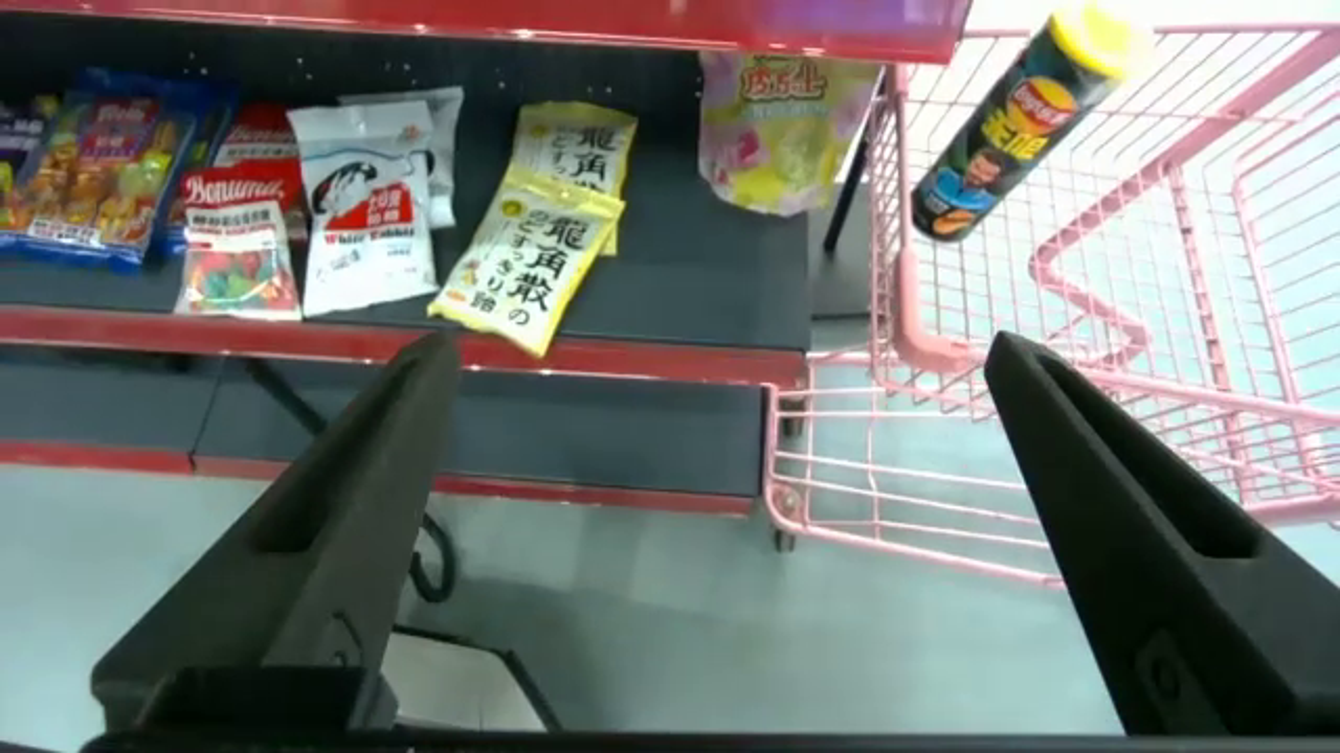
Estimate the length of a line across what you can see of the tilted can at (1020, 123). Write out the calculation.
True size ≈ 6.2 cm
Endpoints: (990, 92), (1048, 152)
Size in the image = sqrt((1048 - 990)^2 + (152 - 92)^2) = 83 px
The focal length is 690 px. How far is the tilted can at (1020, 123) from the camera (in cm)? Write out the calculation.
Depth = focal length * true size / size in the image = 690 * 6.2 / 83 = 51.5 cm
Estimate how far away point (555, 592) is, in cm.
108.1
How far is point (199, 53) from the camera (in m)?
0.743
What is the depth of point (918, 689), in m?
1.033
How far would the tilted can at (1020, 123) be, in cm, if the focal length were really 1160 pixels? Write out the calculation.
Depth = focal length * true size / size in the image = 1160 * 6.2 / 83 = 86.7 cm
